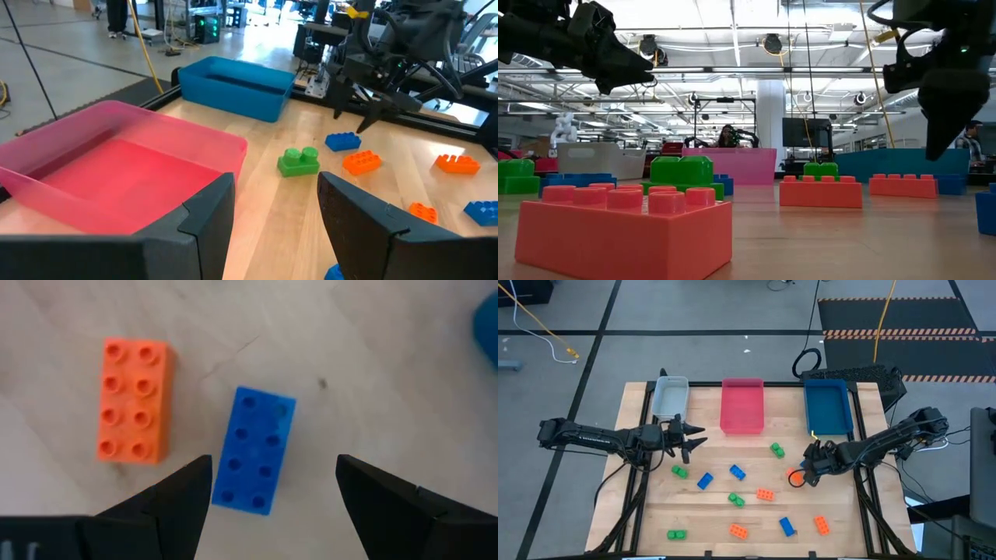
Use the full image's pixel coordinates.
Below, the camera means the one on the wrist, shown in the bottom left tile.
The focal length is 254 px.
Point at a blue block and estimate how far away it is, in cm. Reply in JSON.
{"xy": [255, 449], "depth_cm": 12.2}
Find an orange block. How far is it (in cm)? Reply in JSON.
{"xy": [134, 401], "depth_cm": 12.2}
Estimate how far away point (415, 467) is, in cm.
14.7
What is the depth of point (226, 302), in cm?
14.0
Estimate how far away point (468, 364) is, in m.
0.145
